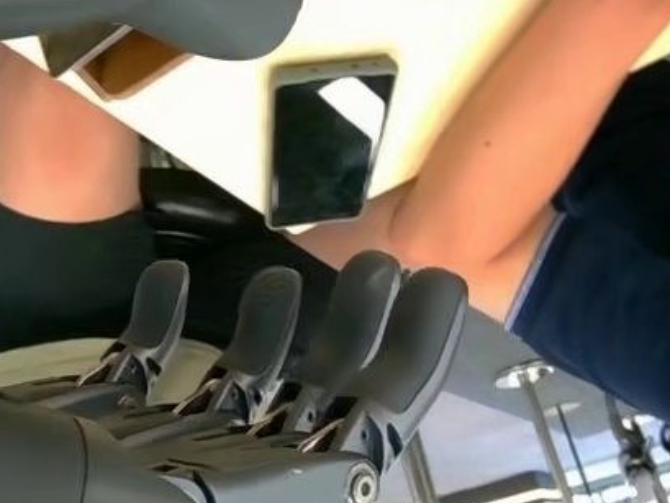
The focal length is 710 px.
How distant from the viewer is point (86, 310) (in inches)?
28.46

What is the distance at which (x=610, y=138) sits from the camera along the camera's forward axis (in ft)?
2.212

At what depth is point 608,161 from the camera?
664mm

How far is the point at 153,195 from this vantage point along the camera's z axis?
79.8 cm

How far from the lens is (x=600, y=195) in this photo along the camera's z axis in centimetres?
64.2

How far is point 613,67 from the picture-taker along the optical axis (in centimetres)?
39.0
